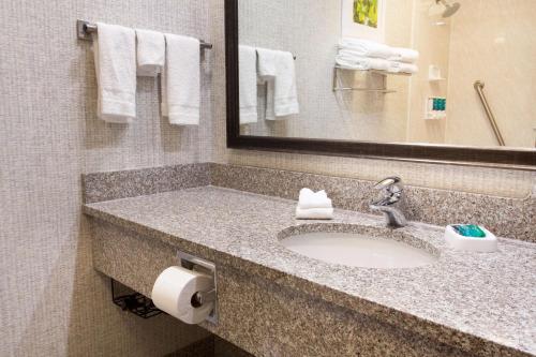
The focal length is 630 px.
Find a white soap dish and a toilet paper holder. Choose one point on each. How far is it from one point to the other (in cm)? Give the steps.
White soap dish: pixel (471, 241), depth ≈ 140.1 cm
Toilet paper holder: pixel (202, 295), depth ≈ 148.2 cm
Offset in the image plane ≈ 62.3 cm
Depth offset = 148.2 - 140.1 = 8.1 cm
Distance = √(offset in the image plane² + depth offset²) = √(62.3² + 8.1²) = 62.8 cm
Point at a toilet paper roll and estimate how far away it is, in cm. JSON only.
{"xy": [182, 294], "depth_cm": 145.1}
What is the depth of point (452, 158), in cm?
155.3
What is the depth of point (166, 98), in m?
1.965
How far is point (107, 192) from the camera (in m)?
1.911
